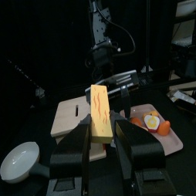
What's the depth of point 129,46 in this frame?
approximately 877 mm

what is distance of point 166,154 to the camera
approximately 366 mm

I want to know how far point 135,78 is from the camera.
approximately 316 mm

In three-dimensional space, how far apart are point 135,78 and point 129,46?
approximately 625 mm

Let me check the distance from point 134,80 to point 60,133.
approximately 234 mm

